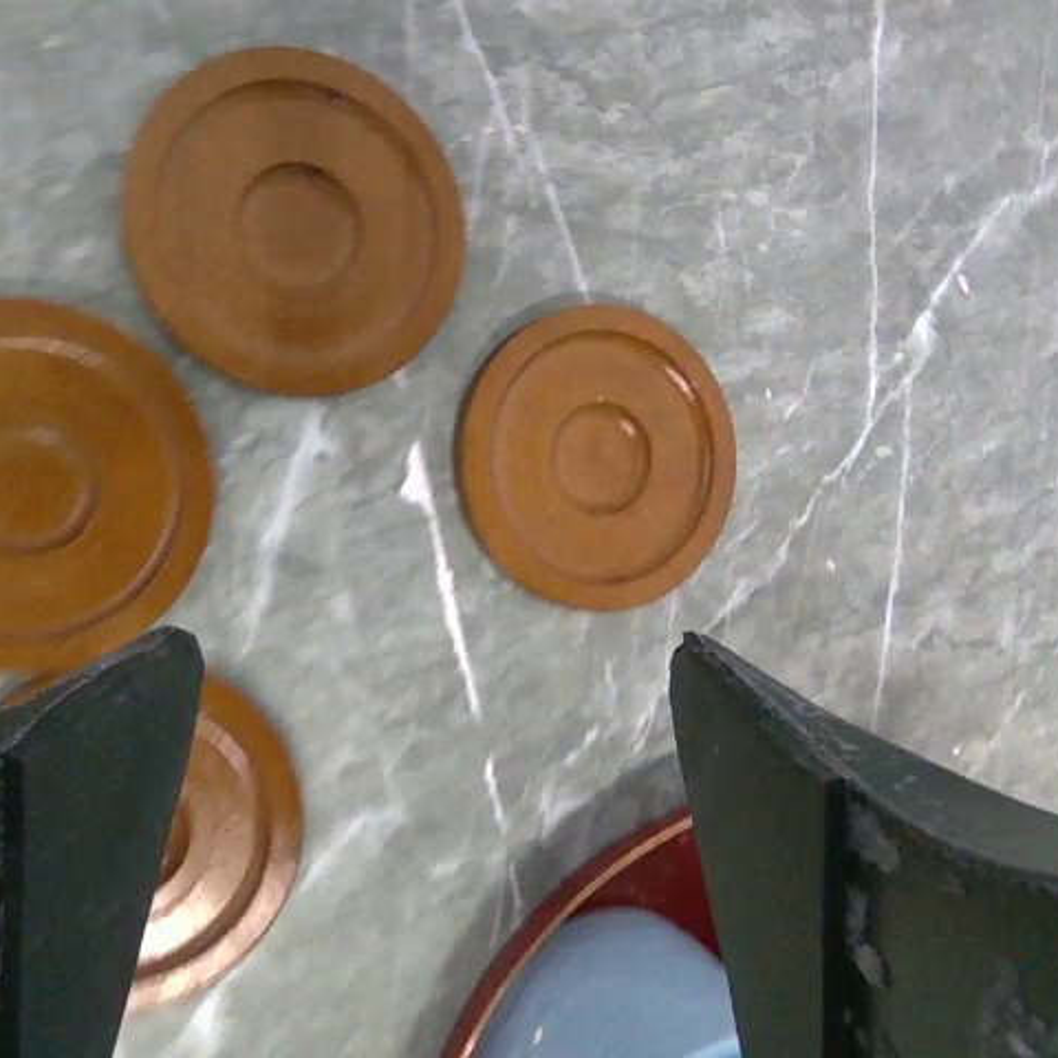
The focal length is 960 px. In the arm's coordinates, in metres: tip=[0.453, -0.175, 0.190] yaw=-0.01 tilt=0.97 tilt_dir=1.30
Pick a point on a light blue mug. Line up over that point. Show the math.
Light blue mug: pixel (618, 992)
Going straight down, the gripper lands at: (262, 605)
Error right in the picture ≈ 0.104 m
Error up in the picture ≈ -0.119 m
Picture right, in the arm's axes = (cos(yaw), sin(yaw)) = (cos(-0.01), sin(-0.01)) = (1.000, -0.010)
Picture up, in the arm's axes = (-sin(yaw), cos(yaw)) = (0.010, 1.000)
Move = error right × picture right + error up × picture up = 0.104 × (1.000, -0.010) + (-0.119) × (0.010, 1.000) = (0.103, -0.120) m
Target = tip + move = (0.453, -0.175) + (0.103, -0.120) = (0.556, -0.295) m
Distance to move = √(0.103² + (-0.120)²) = 0.158 m
Already lined up (within 0.02 m)? 0.158 ≥ 0.02, so no
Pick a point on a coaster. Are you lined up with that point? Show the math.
Coaster: pixel (294, 214)
Going straight down, the gripper lands at: (262, 605)
Error right in the picture ≈ 0.006 m
Error up in the picture ≈ 0.125 m
Picture right, in the arm's axes = (cos(yaw), sin(yaw)) = (cos(-0.01), sin(-0.01)) = (1.000, -0.010)
Picture up, in the arm's axes = (-sin(yaw), cos(yaw)) = (0.010, 1.000)
Move = error right × picture right + error up × picture up = 0.006 × (1.000, -0.010) + 0.125 × (0.010, 1.000) = (0.007, 0.125) m
Target = tip + move = (0.453, -0.175) + (0.007, 0.125) = (0.460, -0.050) m
Distance to move = √(0.007² + 0.125²) = 0.125 m
Lined up (within 0.02 m)? 0.125 ≥ 0.02, so no
